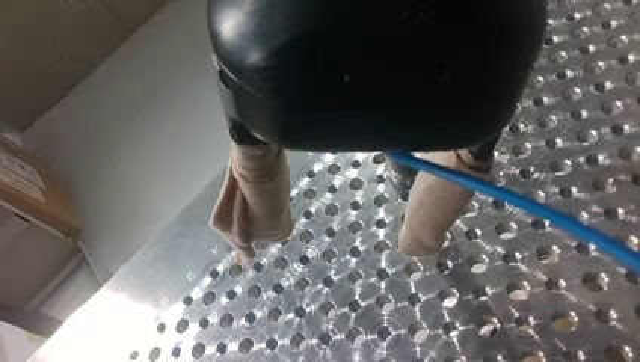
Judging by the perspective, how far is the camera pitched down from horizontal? 46°
